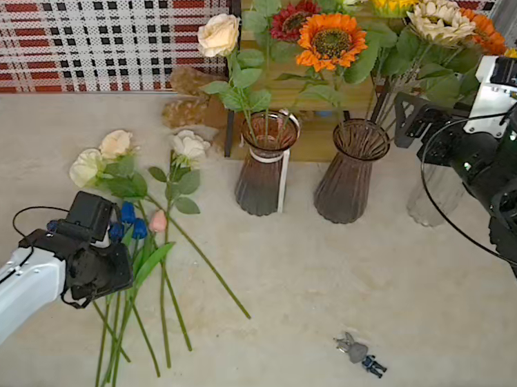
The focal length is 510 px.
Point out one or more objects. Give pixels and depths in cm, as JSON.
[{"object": "large cream sunflower", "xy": [436, 15], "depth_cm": 75.6}, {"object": "red gerbera flower", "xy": [286, 21], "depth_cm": 79.2}, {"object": "pink glass vase", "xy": [268, 136], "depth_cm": 93.5}, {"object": "small grey figurine keychain", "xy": [357, 351], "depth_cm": 83.5}, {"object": "wooden two-tier shelf", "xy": [307, 52], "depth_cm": 70.6}, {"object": "dark ribbed glass vase", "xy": [342, 195], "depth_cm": 95.7}]
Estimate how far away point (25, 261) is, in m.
0.589
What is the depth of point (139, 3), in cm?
109.9
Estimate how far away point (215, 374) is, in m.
0.835
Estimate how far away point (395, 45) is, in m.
0.776
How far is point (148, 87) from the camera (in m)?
1.293
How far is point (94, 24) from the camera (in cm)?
114.7
